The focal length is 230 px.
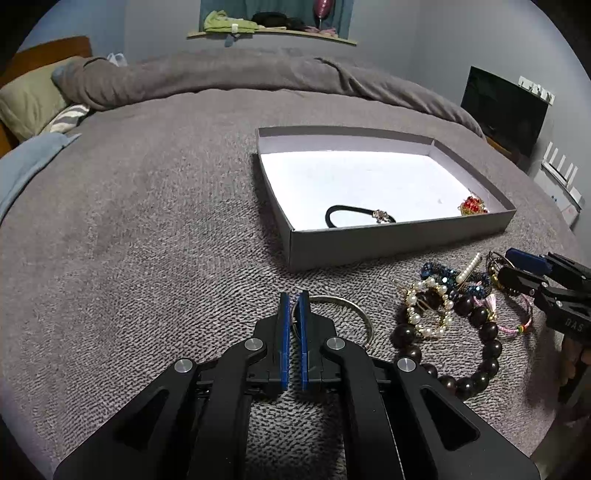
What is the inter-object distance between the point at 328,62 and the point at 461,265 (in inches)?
30.96

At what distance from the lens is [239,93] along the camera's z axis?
0.514 m

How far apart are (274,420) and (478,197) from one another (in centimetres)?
34.8

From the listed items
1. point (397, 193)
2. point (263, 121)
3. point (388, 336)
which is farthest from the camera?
point (263, 121)

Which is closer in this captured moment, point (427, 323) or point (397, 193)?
point (427, 323)

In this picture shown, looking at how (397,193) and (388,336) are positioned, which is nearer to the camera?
(388,336)

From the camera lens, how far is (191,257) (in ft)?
0.477

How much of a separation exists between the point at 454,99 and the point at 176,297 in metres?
2.188

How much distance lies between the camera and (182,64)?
1.710 feet

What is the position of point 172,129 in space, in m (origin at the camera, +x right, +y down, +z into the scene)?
(-0.217, -0.203, 0.323)

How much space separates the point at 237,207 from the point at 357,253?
0.351 feet

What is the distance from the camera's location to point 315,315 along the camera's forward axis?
10.1 centimetres

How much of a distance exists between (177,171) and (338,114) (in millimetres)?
369

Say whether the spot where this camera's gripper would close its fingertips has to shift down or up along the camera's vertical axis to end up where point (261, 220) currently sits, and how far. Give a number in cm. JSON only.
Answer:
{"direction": "up", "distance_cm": 5.4}

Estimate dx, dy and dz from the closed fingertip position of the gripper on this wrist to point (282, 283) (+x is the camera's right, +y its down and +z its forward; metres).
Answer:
(-0.007, -0.011, 0.006)

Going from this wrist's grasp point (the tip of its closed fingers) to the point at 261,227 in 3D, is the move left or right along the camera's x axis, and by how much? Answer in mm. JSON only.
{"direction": "left", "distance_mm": 25}

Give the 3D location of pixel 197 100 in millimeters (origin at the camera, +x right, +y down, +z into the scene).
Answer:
(-251, -369, 463)

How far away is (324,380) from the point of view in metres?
0.066

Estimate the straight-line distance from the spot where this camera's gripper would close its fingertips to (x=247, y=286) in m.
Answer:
0.030

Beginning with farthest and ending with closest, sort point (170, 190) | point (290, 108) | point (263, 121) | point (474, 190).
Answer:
point (290, 108) > point (263, 121) > point (474, 190) > point (170, 190)

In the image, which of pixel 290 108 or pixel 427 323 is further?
pixel 290 108

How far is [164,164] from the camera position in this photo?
0.780 ft

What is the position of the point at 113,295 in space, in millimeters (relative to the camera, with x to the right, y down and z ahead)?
(-122, 35, 114)

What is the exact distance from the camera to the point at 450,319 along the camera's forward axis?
0.381 ft

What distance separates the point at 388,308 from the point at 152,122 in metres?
0.512

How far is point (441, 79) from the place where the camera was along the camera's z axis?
4.333 feet

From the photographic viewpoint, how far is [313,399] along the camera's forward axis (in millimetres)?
85
